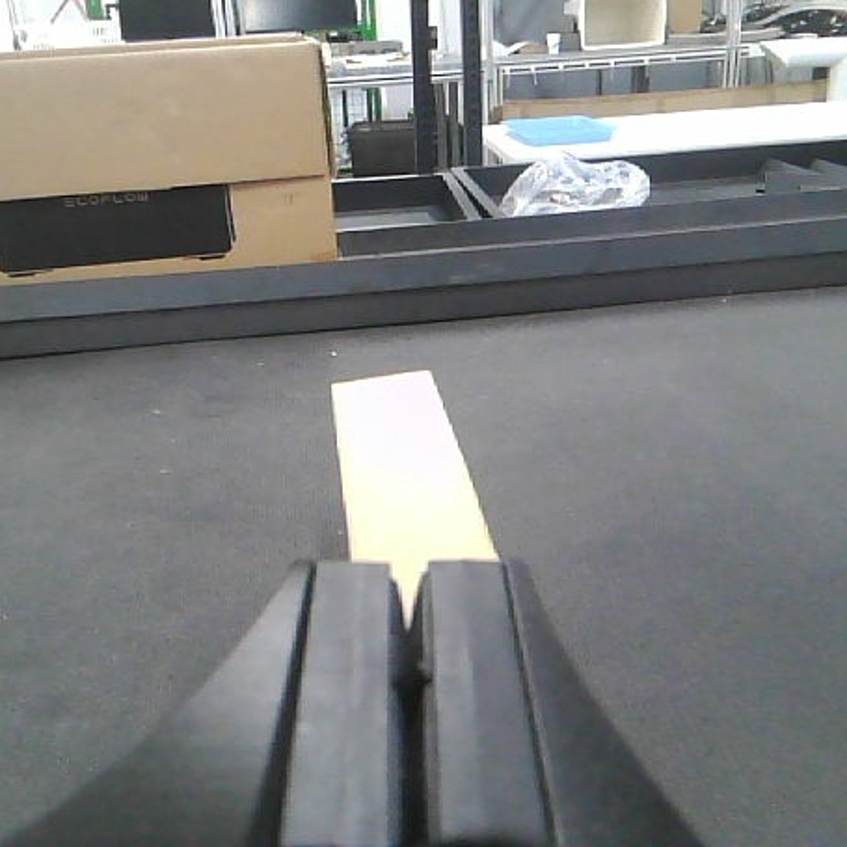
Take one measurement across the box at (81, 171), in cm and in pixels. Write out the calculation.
Actual span ≈ 22.2 cm
Endpoints: (73, 52), (89, 278)
Span in pixels = √((89 - 73)² + (278 - 52)²) = 227 px
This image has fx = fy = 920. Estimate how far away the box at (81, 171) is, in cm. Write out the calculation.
Distance from the camera = focal length · actual span / span in pixels = 920 · 22.2 / 227 = 90.0 cm
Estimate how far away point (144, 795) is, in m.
0.072
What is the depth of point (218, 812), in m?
0.071
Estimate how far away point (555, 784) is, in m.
0.076
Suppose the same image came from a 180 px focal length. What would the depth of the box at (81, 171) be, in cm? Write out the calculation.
Distance from the camera = focal length · actual span / span in pixels = 180 · 22.2 / 227 = 17.6 cm
